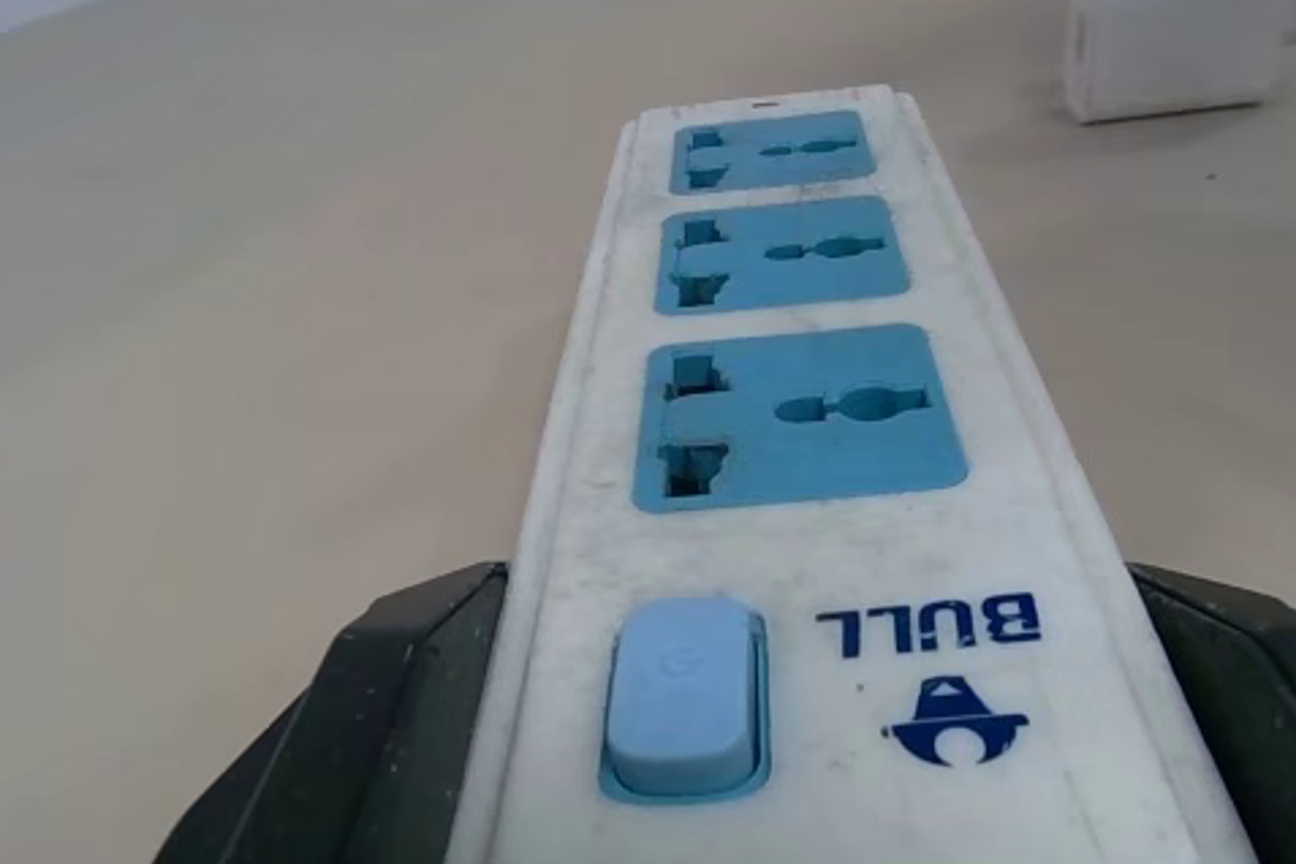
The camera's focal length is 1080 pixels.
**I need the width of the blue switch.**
0.4 inches

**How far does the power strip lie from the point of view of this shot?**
2.8 inches

